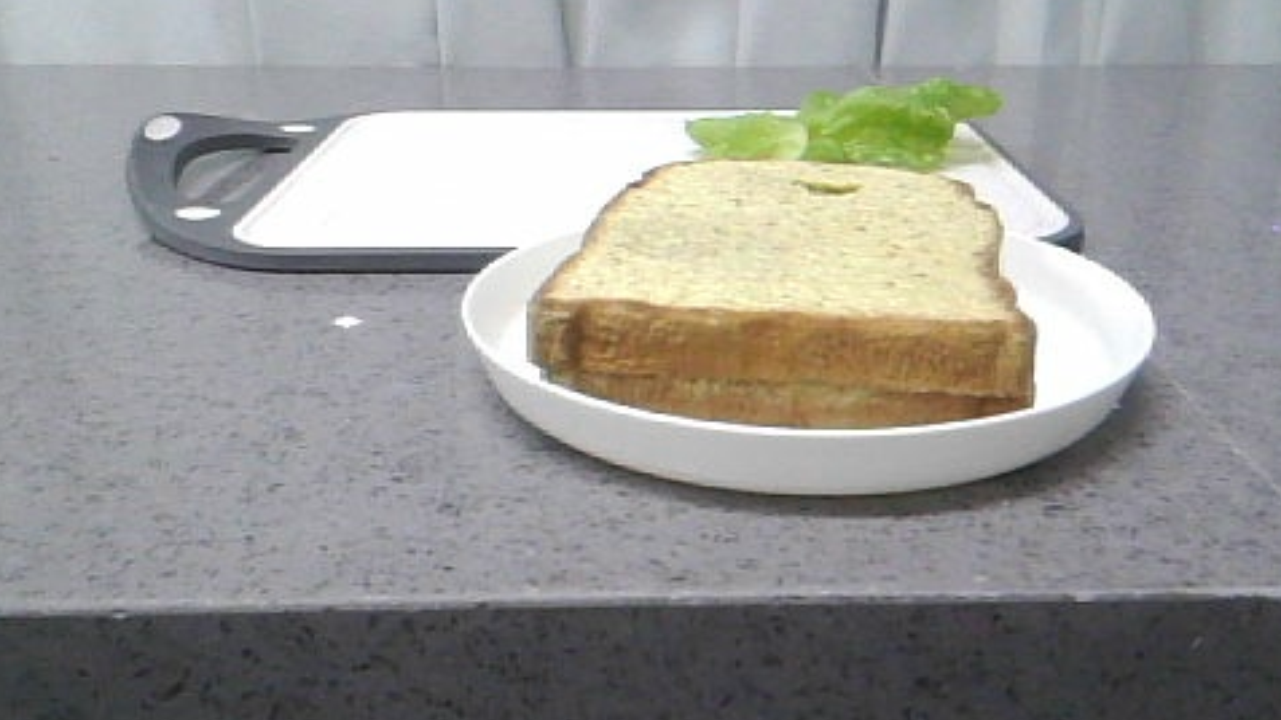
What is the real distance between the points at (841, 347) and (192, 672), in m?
0.153
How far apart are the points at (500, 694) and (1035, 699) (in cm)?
11.0
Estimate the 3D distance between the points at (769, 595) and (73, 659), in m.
0.139
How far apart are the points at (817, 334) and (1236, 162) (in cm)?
72.8
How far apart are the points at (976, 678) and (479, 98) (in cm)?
66.5
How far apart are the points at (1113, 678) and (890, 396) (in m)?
0.079
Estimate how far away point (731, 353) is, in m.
0.301
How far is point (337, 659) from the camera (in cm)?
26.4
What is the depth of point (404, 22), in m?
0.833
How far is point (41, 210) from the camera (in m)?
0.892
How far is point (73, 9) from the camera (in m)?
0.835
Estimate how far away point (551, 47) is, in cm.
84.4
